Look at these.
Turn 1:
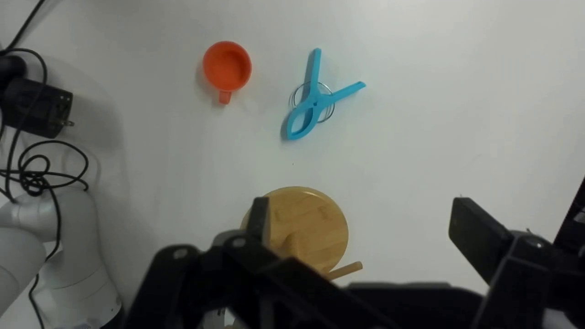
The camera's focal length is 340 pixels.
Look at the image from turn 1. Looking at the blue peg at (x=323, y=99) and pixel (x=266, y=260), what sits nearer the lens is pixel (x=266, y=260).
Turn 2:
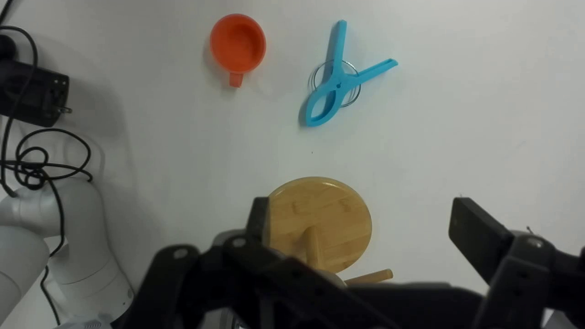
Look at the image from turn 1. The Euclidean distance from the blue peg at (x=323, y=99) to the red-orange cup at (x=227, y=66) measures 13 cm.
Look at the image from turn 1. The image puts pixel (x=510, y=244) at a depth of 12 cm.
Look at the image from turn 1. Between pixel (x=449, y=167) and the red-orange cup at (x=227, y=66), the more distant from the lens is pixel (x=449, y=167).
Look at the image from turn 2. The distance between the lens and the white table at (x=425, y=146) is 43 cm.
